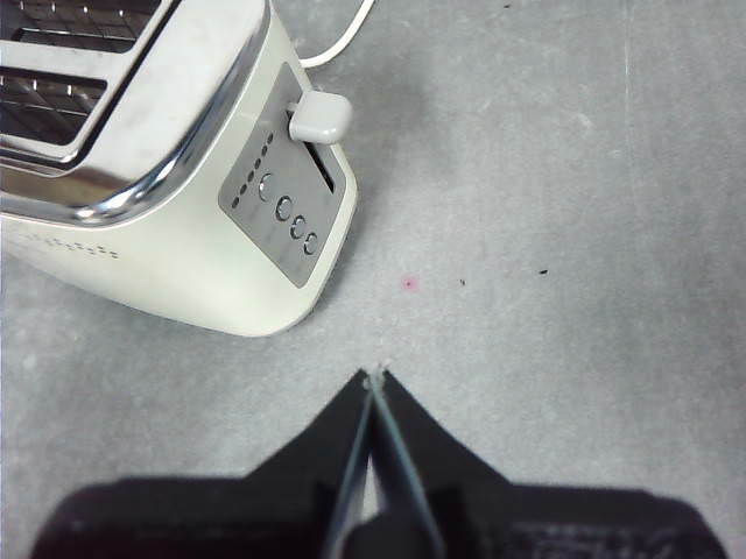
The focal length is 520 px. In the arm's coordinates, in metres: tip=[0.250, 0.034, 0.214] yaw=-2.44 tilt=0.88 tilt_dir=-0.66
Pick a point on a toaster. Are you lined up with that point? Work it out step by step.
Toaster: at (180, 185)
Going straight down, the gripper lands at: (460, 477)
Offset right in the picture: about -0.092 m
Offset up in the picture: about 0.094 m
Picture right, in the arm's axes = (cos(yaw), sin(yaw)) = (cos(-2.44), sin(-2.44)) = (-0.764, -0.645)
Picture up, in the arm's axes = (-sin(yaw), cos(yaw)) = (0.645, -0.764)
Move = offset right * picture right + offset up * picture up = -0.092 * (-0.764, -0.645) + 0.094 * (0.645, -0.764) = (0.131, -0.012) m
Target = tip + move = (0.250, 0.034) + (0.131, -0.012) = (0.381, 0.022) m
Distance to move = sqrt(0.131^2 + (-0.012)^2) = 0.132 m
Lined up (within 0.02 m)? 0.132 >= 0.02, so no
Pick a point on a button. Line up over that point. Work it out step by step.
Button: at (283, 210)
Going straight down, the gripper lands at: (460, 477)
Offset right in the picture: about -0.076 m
Offset up in the picture: about 0.123 m
Picture right, in the arm's axes = (cos(yaw), sin(yaw)) = (cos(-2.44), sin(-2.44)) = (-0.764, -0.645)
Picture up, in the arm's axes = (-sin(yaw), cos(yaw)) = (0.645, -0.764)
Move = offset right * picture right + offset up * picture up = -0.076 * (-0.764, -0.645) + 0.123 * (0.645, -0.764) = (0.137, -0.045) m
Target = tip + move = (0.250, 0.034) + (0.137, -0.045) = (0.387, -0.011) m
Distance to move = sqrt(0.137^2 + (-0.045)^2) = 0.144 m
Lined up before moving (within 0.02 m)? 0.144 >= 0.02, so no
